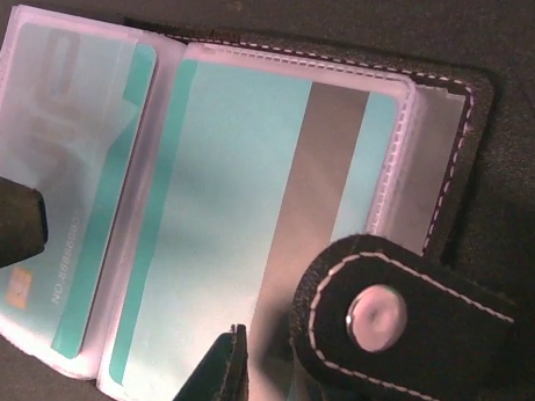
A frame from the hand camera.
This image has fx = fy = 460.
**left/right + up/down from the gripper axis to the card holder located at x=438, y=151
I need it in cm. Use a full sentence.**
In the gripper's own frame, pointing the fingers straight at the card holder located at x=438, y=151 calls for a shift of 3.2 cm to the right and 4.1 cm up.

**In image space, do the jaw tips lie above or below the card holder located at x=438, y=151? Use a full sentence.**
In the picture, the jaw tips are below the card holder located at x=438, y=151.

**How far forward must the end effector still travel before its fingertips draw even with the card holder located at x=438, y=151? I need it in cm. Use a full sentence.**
Measured along the approach axis, the fingertips are short of the card holder located at x=438, y=151 by 1.2 cm.

